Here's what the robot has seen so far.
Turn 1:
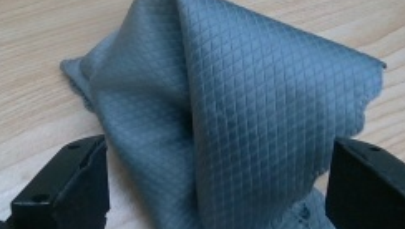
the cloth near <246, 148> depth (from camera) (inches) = 4.5
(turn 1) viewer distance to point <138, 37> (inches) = 5.1
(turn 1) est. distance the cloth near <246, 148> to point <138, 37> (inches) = 2.2
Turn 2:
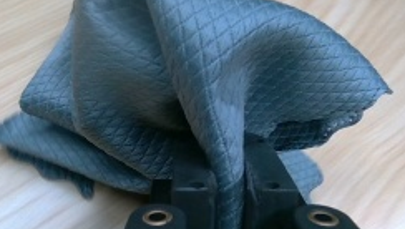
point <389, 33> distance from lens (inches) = 7.9
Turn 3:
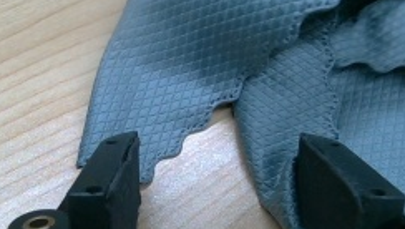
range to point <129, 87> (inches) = 4.2
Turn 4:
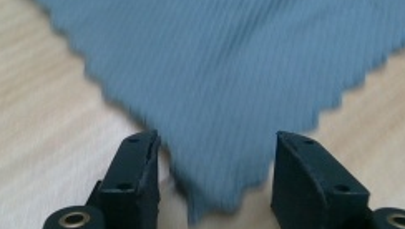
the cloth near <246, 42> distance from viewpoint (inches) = 5.7
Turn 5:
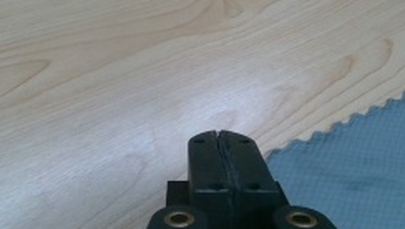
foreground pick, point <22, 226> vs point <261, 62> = point <22, 226>
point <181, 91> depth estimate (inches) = 7.0
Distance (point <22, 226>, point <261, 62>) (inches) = 5.5
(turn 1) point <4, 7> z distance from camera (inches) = 7.3
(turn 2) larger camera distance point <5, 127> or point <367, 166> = point <367, 166>
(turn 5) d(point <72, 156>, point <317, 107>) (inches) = 4.9
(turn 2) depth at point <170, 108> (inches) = 3.6
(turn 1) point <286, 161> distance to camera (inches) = 4.4
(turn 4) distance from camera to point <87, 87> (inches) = 5.2
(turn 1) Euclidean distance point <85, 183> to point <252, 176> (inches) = 2.2
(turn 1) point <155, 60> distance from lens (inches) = 5.0
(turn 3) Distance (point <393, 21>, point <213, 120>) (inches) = 2.9
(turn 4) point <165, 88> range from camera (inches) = 5.2
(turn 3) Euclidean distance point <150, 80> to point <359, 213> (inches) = 2.7
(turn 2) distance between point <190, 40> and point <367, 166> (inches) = 4.2
